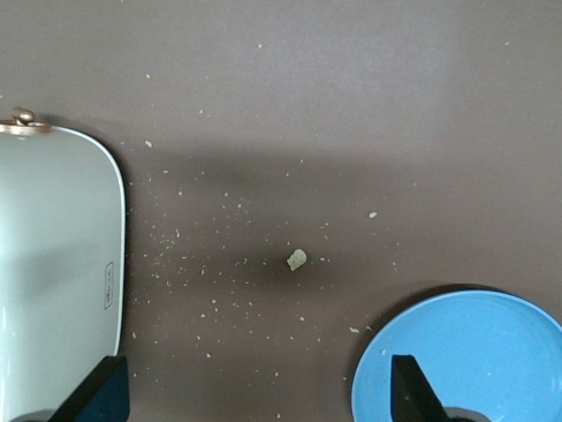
Q: For someone facing the lens head-on, which arm, left or right, could reach the plate @ <494, 355> without crossing their body?
A: left
Q: Viewing the camera frame through a mirror by mistake, on which side of the gripper would the toaster seem to be, right or left?
A: right
Q: If you faced the camera, which of your ears, right or left, would be nearer to the toaster?
A: right
